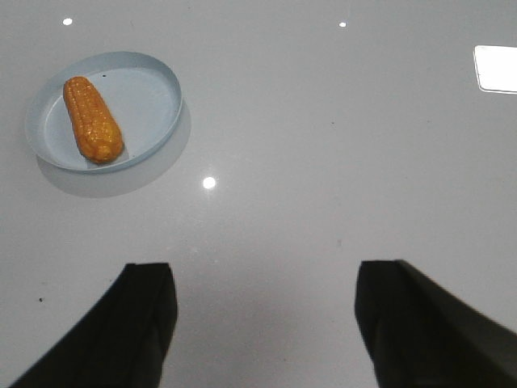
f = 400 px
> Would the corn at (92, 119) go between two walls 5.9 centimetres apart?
yes
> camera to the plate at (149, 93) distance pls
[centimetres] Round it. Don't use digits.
fifty centimetres
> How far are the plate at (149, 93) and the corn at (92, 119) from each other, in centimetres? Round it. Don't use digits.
ten centimetres
